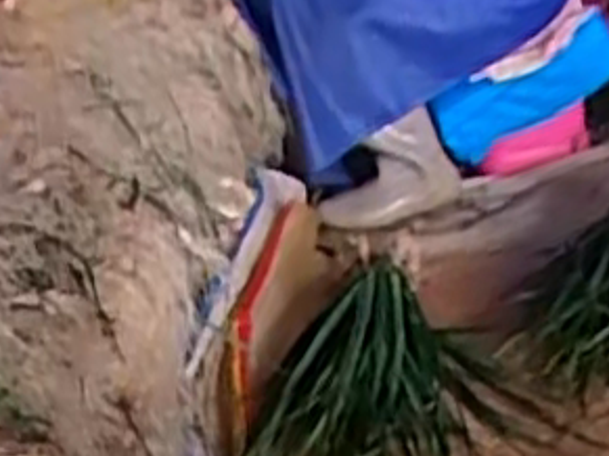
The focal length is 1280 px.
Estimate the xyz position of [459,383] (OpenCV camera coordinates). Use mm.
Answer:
(183, 184, 1514)

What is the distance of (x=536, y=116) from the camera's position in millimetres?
2197

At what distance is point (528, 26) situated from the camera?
7.275 feet

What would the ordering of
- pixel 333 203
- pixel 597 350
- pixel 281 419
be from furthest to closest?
1. pixel 333 203
2. pixel 597 350
3. pixel 281 419

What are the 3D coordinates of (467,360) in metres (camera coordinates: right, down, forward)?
(0.200, 0.163, 1.572)

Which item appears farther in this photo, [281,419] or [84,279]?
[281,419]

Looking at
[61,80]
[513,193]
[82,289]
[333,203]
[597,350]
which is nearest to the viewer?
[82,289]

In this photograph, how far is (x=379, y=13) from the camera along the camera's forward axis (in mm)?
2111

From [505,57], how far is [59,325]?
1402 mm

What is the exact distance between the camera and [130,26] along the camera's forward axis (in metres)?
1.328

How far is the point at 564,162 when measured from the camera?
231.7cm

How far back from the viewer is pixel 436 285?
184.0 cm

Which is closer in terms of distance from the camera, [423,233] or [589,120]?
[423,233]

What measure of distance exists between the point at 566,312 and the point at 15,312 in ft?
2.886

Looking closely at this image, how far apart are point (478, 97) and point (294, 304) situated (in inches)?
24.30

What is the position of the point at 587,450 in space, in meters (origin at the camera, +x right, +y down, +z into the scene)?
(0.308, 0.243, 1.398)

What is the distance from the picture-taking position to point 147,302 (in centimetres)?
115.1

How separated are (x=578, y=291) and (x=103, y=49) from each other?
28.43 inches

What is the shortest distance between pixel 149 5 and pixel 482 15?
2.802ft

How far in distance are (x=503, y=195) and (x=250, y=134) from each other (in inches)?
24.53

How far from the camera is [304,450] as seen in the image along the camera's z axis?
1350 millimetres

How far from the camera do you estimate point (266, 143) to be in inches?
74.11
